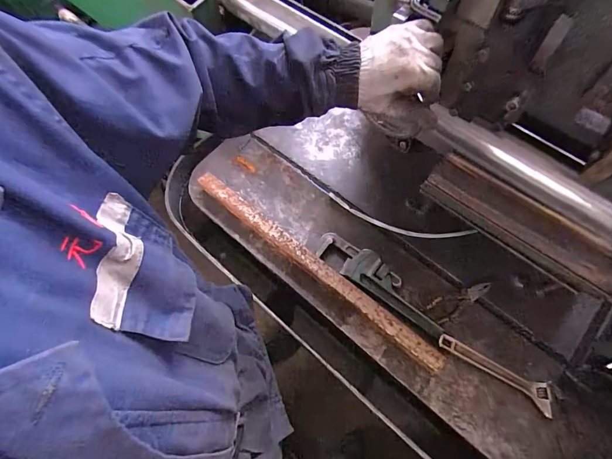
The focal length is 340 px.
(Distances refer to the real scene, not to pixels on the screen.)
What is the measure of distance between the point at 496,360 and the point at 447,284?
0.702 ft

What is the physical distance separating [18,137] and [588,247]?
89.2 centimetres

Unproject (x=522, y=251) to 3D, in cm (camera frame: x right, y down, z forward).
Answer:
(50.0, 5.1, 78.2)

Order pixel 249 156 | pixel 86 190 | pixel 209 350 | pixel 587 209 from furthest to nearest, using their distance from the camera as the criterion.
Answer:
1. pixel 249 156
2. pixel 587 209
3. pixel 209 350
4. pixel 86 190

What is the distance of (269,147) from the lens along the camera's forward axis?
3.709 ft

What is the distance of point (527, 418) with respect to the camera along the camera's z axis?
76.5 cm

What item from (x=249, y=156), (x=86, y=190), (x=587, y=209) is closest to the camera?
(x=86, y=190)

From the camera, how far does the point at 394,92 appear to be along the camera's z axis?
41.3 cm

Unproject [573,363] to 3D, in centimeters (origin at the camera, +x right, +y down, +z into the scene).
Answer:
(60.2, 30.2, 76.5)

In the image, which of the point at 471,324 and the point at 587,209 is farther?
the point at 471,324

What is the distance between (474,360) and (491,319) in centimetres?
12.4

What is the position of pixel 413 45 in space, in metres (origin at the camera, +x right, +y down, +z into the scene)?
(0.126, -0.217, 0.400)

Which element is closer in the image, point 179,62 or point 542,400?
point 179,62

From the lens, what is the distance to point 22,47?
216 mm

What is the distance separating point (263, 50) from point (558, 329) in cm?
90.7

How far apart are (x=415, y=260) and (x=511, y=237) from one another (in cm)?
23.9

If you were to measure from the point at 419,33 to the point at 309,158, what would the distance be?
72.1 centimetres

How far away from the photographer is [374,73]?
39.6 cm

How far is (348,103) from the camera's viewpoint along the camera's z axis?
1.416 ft

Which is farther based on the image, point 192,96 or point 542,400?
point 542,400

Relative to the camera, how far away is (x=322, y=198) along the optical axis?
1.02 metres

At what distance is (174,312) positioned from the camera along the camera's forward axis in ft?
0.90

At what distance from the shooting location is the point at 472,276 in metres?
0.93
